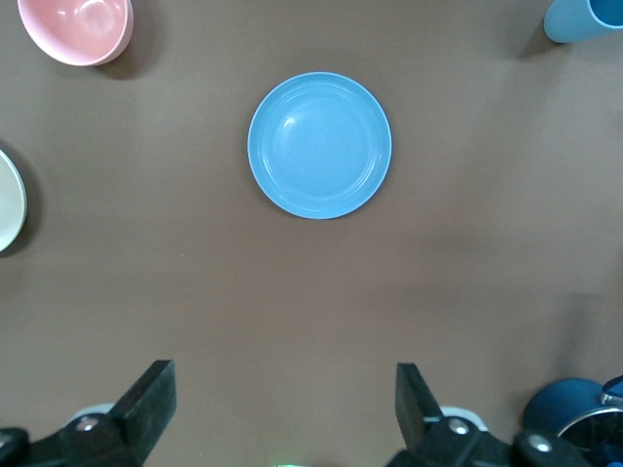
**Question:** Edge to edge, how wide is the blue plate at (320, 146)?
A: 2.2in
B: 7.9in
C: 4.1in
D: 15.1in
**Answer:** B: 7.9in

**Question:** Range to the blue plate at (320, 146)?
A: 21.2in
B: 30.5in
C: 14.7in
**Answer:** A: 21.2in

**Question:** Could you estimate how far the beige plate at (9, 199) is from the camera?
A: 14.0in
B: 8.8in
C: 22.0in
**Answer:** C: 22.0in

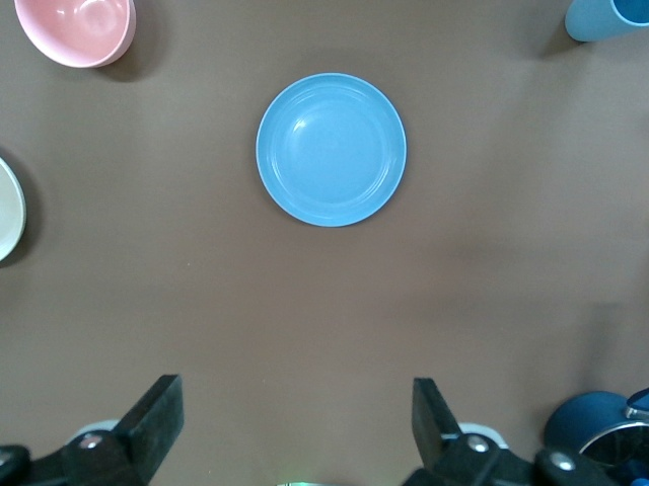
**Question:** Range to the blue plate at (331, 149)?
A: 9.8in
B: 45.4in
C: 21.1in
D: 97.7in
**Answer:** C: 21.1in

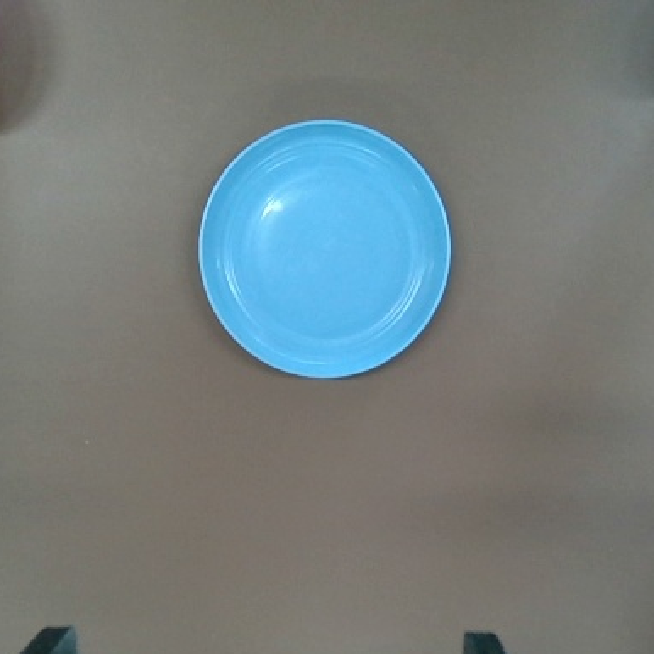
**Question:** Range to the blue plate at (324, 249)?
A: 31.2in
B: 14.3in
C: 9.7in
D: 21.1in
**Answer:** D: 21.1in

